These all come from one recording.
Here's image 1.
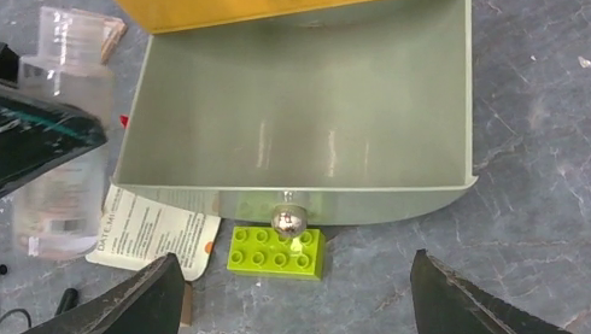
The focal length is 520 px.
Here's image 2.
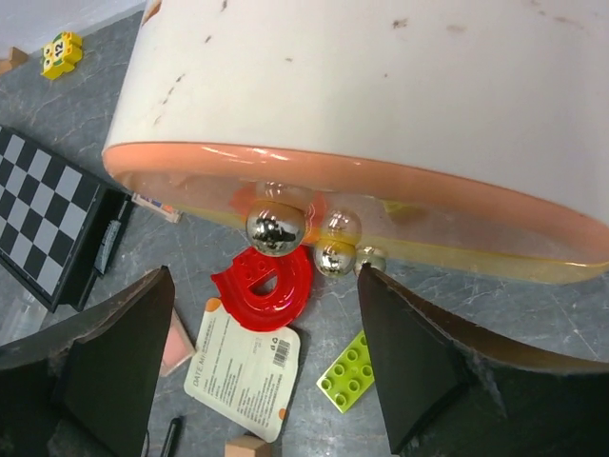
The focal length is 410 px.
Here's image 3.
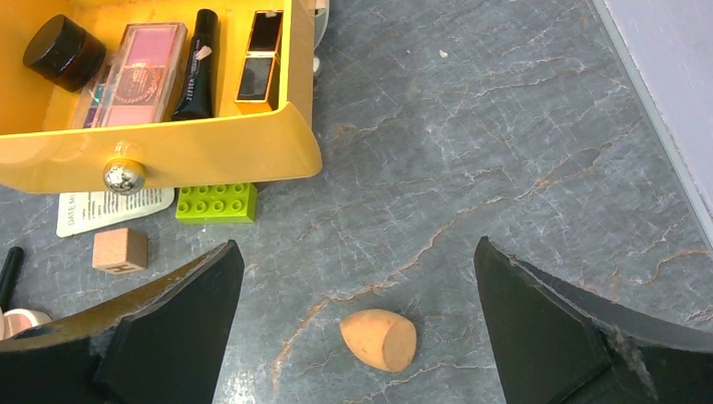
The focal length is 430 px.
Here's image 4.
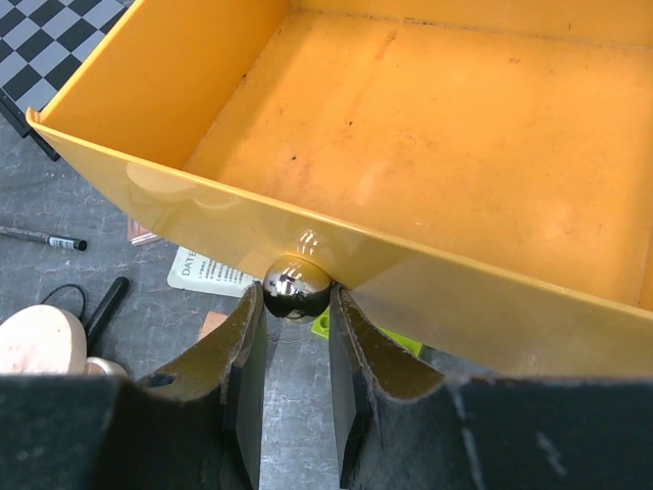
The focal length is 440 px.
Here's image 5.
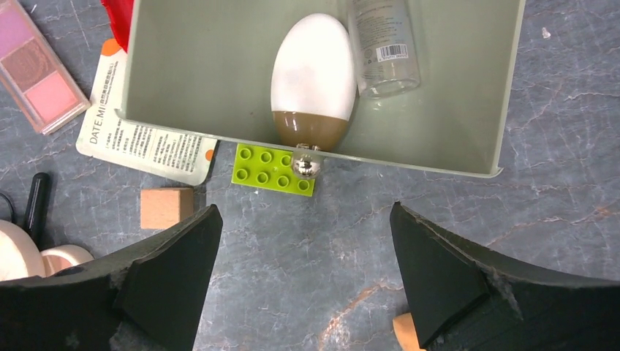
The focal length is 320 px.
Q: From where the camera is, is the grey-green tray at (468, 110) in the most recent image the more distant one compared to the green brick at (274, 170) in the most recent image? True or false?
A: False
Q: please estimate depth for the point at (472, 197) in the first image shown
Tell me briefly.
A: About 14 in from the camera.
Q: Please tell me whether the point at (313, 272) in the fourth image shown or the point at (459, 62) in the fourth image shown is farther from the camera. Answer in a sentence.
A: The point at (459, 62) in the fourth image shown lies farther out.
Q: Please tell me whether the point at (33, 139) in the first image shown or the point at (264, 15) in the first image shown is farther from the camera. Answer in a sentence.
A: The point at (264, 15) in the first image shown, it's more distant.
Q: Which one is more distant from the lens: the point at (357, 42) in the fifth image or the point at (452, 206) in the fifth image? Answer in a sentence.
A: The more distant is the point at (452, 206) in the fifth image.
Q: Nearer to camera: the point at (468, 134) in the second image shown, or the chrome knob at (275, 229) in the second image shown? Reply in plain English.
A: The point at (468, 134) in the second image shown, it seems.
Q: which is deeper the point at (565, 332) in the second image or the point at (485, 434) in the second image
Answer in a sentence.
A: The farther one is the point at (565, 332) in the second image.
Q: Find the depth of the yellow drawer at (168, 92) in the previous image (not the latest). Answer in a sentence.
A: It's about 8 in away.
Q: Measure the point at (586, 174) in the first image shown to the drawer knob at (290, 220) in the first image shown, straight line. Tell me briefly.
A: approx 8 in
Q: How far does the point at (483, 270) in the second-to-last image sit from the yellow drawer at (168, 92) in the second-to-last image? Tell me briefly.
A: ~6 in
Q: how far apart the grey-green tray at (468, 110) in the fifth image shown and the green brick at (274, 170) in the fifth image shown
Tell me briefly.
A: Roughly 5 in in a straight line.
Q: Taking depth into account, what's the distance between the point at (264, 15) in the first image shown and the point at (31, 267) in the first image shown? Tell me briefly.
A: Roughly 11 in in a straight line.
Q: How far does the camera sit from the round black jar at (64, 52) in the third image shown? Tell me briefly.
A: 12 in, roughly.
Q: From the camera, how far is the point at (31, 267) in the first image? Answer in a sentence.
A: That's 17 in.
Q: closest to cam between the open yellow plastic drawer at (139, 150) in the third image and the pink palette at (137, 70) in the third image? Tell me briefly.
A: Going with the open yellow plastic drawer.
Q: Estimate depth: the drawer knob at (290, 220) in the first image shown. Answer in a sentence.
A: I'd estimate 13 in.
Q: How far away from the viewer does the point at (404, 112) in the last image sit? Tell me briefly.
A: 9 in from the camera.
